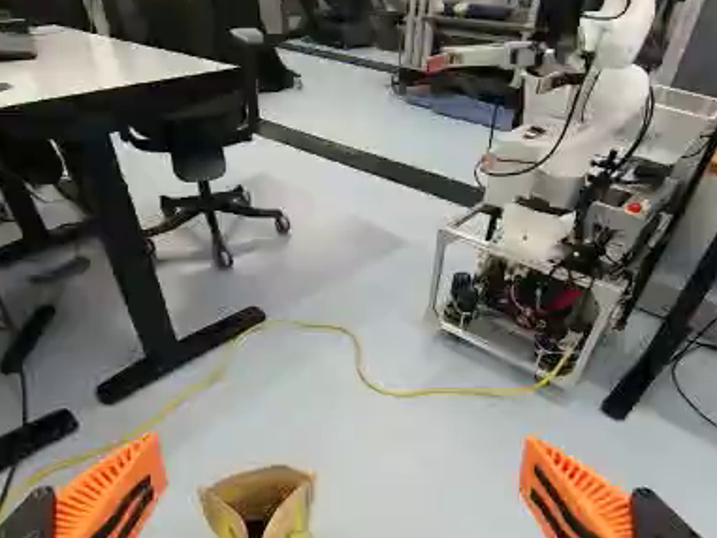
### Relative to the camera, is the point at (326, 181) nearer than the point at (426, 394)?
no

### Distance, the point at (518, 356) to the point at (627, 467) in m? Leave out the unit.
0.40

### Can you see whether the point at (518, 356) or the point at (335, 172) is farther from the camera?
point at (335, 172)

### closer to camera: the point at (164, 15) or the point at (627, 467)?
point at (627, 467)

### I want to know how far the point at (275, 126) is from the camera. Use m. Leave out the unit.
3.57

